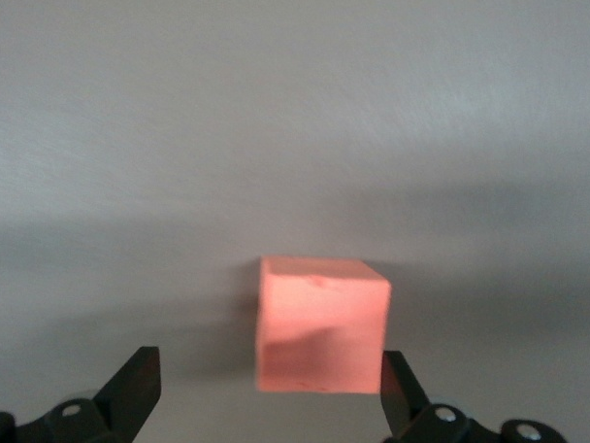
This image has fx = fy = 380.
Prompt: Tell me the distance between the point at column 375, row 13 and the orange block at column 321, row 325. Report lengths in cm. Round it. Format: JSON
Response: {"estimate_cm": 18}

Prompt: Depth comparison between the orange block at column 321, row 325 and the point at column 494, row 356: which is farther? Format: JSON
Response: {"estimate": "point at column 494, row 356"}

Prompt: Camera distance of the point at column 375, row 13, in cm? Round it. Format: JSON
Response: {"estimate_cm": 22}

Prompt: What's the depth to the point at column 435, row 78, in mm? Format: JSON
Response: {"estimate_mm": 227}

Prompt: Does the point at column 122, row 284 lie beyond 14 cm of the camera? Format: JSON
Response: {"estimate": true}

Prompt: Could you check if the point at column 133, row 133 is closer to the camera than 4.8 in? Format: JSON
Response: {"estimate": false}

